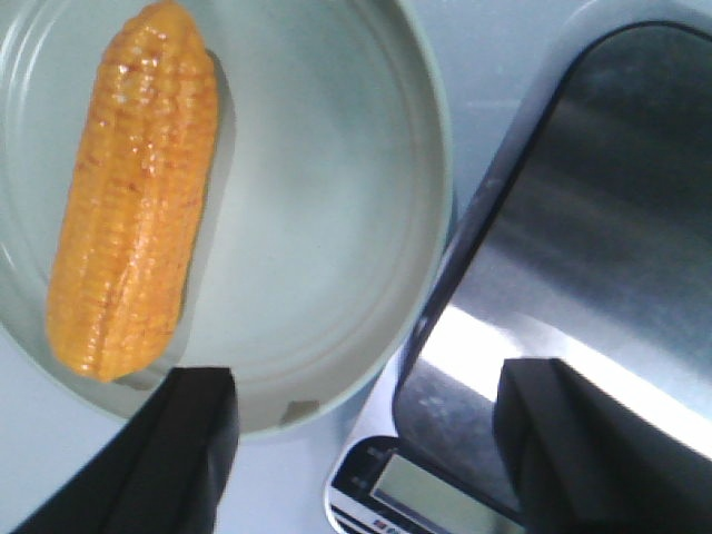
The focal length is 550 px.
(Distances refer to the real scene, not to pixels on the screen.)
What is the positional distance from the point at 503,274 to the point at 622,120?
0.050 metres

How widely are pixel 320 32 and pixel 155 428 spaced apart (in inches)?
5.46

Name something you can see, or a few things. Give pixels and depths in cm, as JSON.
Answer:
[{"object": "scale", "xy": [590, 223], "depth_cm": 14.9}, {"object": "plate", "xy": [323, 223], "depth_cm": 19.9}, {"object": "corn", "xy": [132, 256], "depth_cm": 18.2}]

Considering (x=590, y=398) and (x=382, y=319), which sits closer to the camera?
(x=590, y=398)

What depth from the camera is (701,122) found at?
0.450 ft

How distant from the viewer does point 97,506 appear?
0.073m

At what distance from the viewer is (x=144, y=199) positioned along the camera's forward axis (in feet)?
0.577

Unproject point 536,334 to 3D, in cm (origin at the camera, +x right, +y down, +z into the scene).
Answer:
(5.3, 2.3, 15.9)

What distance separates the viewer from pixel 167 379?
10.6cm

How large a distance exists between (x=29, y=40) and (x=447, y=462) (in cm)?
21.3

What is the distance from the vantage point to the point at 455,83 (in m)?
0.183

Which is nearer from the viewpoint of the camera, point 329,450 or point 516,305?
point 516,305

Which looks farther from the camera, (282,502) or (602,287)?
(282,502)

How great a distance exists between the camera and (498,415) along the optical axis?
0.117 metres

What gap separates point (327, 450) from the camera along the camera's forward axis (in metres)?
0.231

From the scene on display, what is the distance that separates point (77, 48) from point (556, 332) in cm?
19.6

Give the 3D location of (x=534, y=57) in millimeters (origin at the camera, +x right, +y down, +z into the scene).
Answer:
(57, -62, 173)

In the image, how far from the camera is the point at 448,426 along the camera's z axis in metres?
0.173
